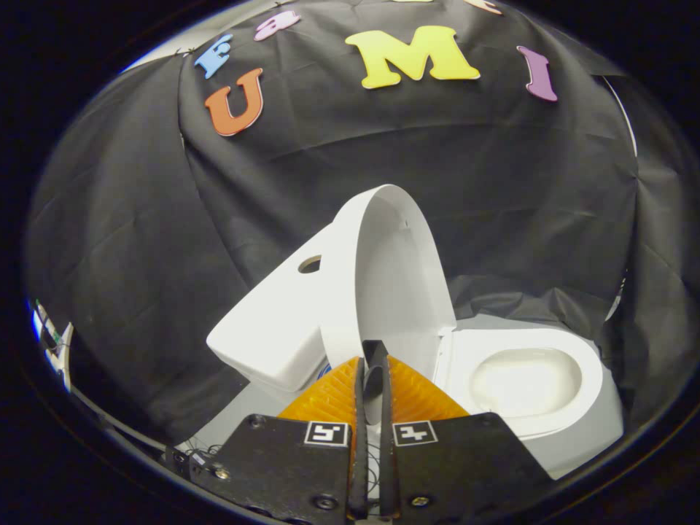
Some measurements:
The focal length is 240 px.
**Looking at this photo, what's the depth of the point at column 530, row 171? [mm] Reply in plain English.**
From the lens, the point at column 530, row 171 is about 617 mm away.

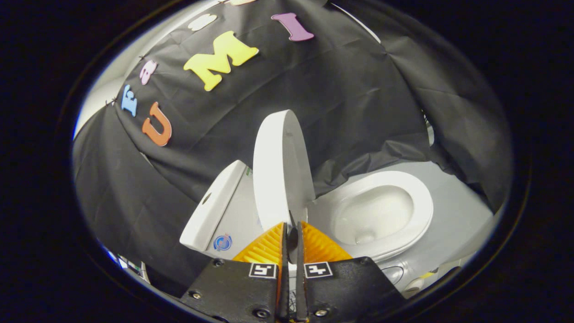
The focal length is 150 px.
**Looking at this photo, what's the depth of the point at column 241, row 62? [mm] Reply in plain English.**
From the lens, the point at column 241, row 62 is about 613 mm away.

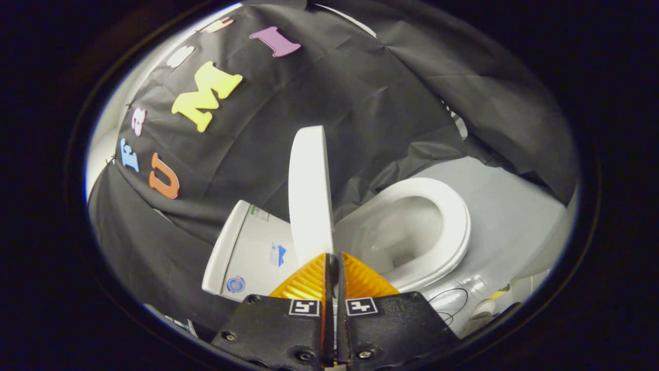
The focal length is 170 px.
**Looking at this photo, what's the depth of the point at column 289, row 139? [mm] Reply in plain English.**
From the lens, the point at column 289, row 139 is about 836 mm away.

